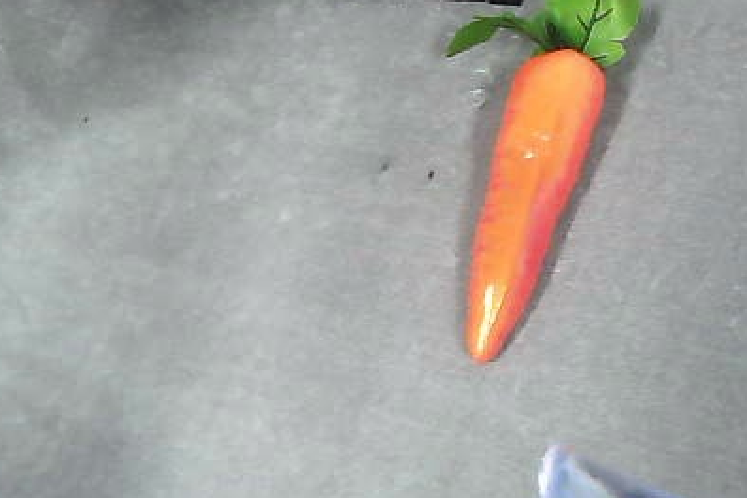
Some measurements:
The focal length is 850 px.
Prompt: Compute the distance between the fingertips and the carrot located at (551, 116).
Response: My estimate: 28.2 cm.

